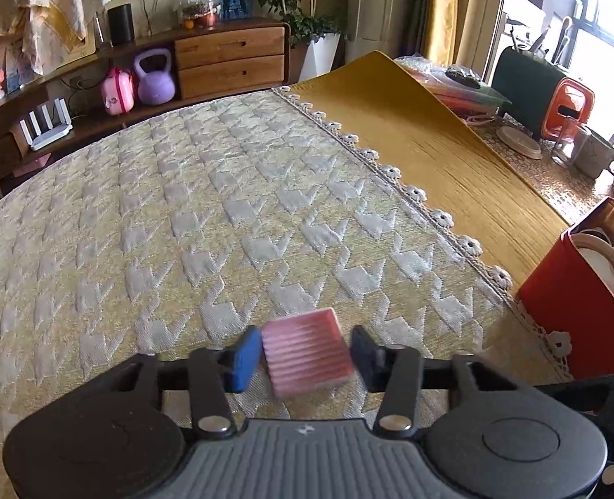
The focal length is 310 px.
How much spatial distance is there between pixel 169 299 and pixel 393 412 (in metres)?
0.16

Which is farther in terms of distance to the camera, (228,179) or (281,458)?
(228,179)

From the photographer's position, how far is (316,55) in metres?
1.29

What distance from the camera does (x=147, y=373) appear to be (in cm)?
7.7

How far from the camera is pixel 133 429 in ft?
0.16

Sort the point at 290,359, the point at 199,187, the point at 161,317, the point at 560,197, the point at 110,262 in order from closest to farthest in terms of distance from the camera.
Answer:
the point at 290,359, the point at 161,317, the point at 110,262, the point at 199,187, the point at 560,197

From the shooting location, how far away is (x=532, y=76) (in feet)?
1.14

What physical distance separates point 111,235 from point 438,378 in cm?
24.2

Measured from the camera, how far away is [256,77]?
1270 millimetres

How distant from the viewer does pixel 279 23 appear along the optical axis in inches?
44.60

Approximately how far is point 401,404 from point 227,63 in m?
1.45

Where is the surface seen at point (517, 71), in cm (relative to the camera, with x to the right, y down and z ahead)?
(35.9, -30.8, 37.1)

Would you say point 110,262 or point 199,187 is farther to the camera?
point 199,187

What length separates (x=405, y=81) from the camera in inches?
15.07

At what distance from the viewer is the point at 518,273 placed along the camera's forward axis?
207 millimetres

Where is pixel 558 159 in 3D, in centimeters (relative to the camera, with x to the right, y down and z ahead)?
(42.3, -15.5, 37.6)

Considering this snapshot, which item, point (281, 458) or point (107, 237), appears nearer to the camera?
point (281, 458)

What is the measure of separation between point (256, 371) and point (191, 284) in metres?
0.07

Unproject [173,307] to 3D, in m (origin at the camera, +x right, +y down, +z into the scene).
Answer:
(-0.082, 0.035, 0.176)

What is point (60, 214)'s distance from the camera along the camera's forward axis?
0.749 ft

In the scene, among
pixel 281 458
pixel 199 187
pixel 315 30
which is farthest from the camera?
pixel 315 30

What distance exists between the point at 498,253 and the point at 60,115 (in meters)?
1.71

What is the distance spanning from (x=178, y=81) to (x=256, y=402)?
1.40m
